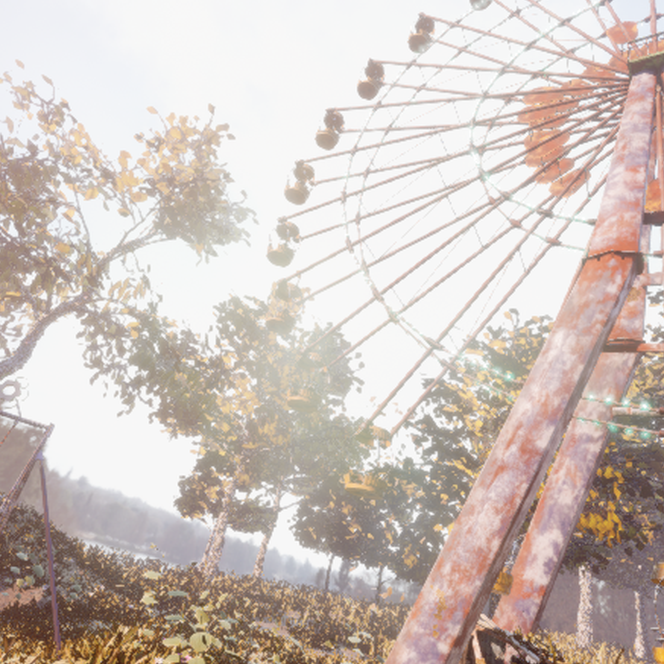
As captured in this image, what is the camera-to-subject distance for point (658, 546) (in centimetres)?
6135

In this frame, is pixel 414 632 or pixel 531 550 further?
pixel 531 550

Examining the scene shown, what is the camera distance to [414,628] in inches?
496

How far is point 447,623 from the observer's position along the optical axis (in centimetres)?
1234

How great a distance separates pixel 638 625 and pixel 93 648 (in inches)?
2843

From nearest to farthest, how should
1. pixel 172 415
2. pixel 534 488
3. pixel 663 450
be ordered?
pixel 534 488
pixel 663 450
pixel 172 415

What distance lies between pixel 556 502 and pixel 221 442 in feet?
138

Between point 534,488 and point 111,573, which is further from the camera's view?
point 111,573

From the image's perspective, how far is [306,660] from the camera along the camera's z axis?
21.6 m

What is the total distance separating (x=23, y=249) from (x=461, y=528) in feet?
91.4

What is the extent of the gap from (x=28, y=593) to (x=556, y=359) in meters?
24.9

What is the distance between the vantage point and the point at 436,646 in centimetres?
1217

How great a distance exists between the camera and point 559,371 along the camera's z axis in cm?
1465

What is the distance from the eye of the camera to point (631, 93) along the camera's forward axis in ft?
68.9

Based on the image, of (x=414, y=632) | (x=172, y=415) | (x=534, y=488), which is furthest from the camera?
(x=172, y=415)

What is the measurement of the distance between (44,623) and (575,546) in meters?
27.0

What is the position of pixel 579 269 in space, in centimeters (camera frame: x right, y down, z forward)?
(987, -254, 1927)

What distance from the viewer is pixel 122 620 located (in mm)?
23015

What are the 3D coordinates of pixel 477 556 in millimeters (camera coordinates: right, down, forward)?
(3748, 5722, 12862)

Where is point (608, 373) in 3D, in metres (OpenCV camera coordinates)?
(11.37, 1.62, 20.14)

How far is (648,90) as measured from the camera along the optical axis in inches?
810

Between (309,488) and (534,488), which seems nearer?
(534,488)

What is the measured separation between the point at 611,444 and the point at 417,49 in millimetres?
31394
